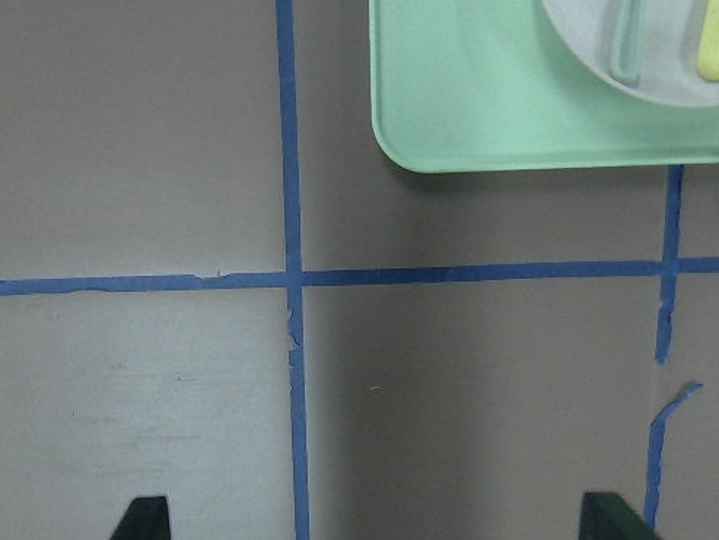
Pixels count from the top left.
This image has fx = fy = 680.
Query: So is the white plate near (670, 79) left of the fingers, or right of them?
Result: Right
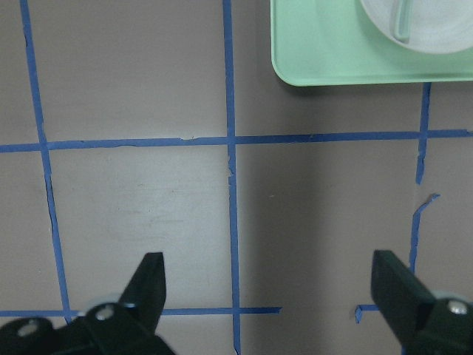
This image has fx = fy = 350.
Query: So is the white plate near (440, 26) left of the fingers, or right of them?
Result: Right
